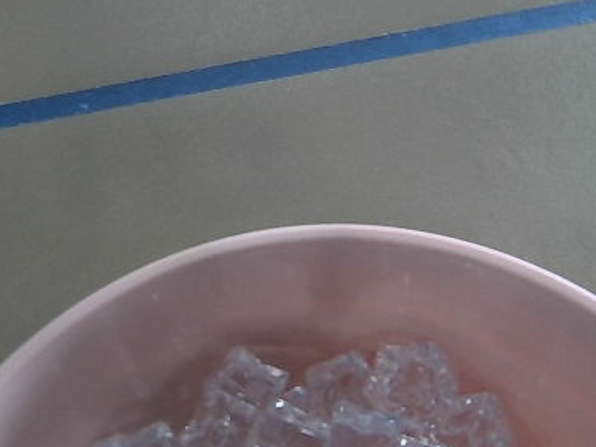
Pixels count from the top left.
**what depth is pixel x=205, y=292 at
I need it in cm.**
18.1 centimeters.

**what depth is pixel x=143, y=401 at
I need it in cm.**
20.5 centimeters.

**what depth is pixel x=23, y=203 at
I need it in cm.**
27.3 centimeters.

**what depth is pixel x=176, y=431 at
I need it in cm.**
21.2 centimeters.

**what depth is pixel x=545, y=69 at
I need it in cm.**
28.8 centimeters.

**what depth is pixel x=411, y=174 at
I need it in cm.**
27.6 centimeters.

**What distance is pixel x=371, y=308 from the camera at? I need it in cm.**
19.7 centimeters.

